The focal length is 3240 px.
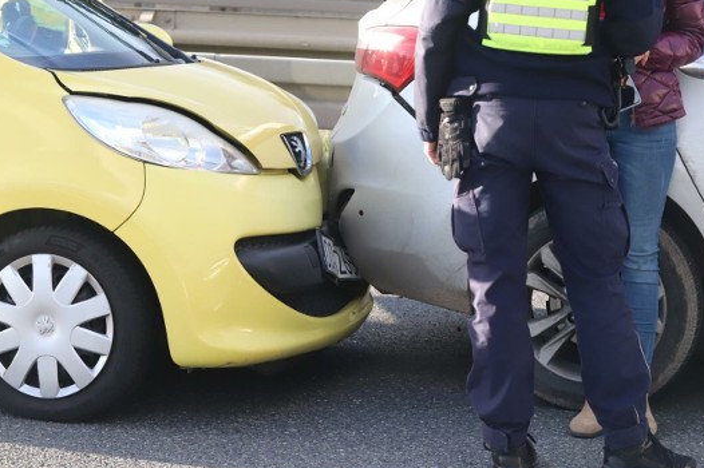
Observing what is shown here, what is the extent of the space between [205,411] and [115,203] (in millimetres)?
1010

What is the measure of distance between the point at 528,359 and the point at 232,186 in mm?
1174

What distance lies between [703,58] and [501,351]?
1.30 m

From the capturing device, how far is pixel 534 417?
391 inches

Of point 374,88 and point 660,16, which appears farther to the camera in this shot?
point 374,88

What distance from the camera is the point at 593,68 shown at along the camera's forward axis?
8391 millimetres

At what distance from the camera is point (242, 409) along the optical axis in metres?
10.1

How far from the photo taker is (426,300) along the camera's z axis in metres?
10.0

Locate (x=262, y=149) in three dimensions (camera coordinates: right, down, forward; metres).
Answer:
(-0.27, -0.25, 9.71)

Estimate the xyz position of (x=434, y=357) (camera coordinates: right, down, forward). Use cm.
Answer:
(29, 43, 1138)

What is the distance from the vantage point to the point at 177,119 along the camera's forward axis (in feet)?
31.2

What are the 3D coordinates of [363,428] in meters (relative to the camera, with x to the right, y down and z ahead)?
(0.03, 0.58, 9.71)

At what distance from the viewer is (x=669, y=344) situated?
979cm

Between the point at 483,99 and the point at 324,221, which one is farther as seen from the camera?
the point at 324,221

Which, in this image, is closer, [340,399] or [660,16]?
[660,16]

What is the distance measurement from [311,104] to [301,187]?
23.9 ft

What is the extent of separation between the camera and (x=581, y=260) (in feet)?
28.3

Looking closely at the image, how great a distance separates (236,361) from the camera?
945 centimetres

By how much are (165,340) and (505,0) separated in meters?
2.01

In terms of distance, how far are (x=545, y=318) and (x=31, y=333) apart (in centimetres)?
157

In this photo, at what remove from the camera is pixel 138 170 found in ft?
30.5
